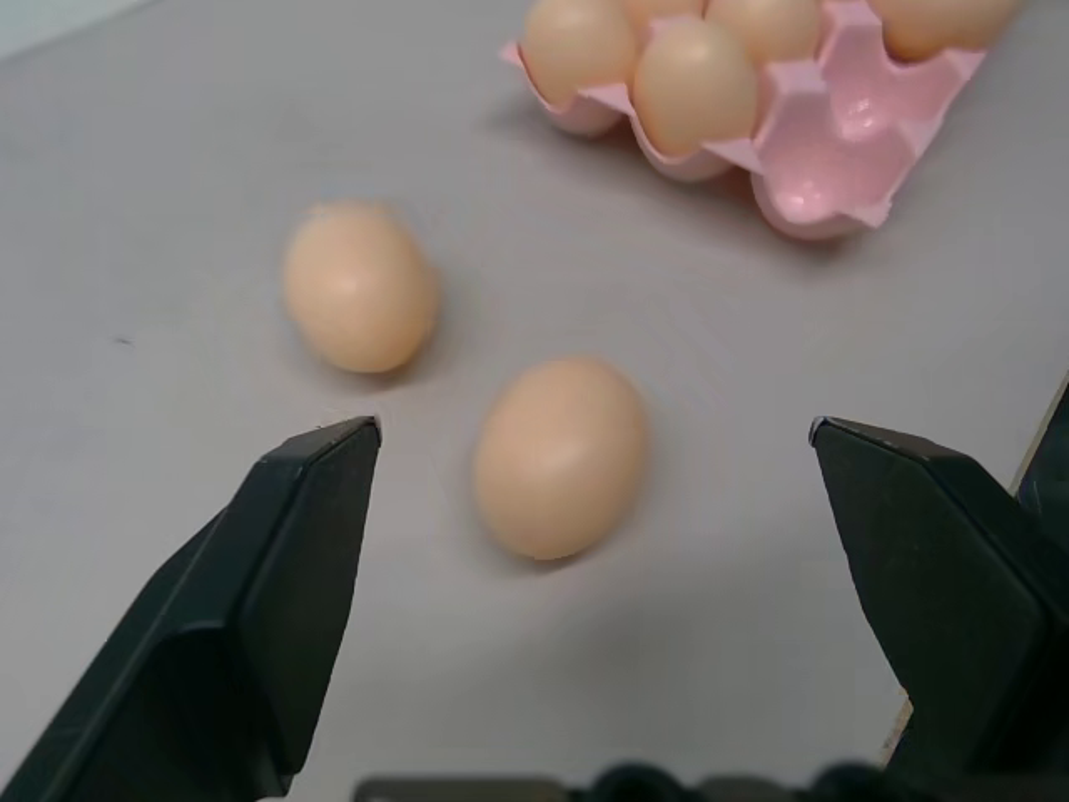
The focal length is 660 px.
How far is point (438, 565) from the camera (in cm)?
15.1
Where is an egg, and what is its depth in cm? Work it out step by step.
Position in the image: (562, 455)
Edges: (562, 360), (562, 557)
Span in pixels = 557 − 360 = 197 px
Real span ≈ 4.3 cm
Depth = focal length × real span / span in pixels = 660 × 4.3 / 197 = 14.4 cm
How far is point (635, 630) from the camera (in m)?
0.144
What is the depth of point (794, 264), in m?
0.208
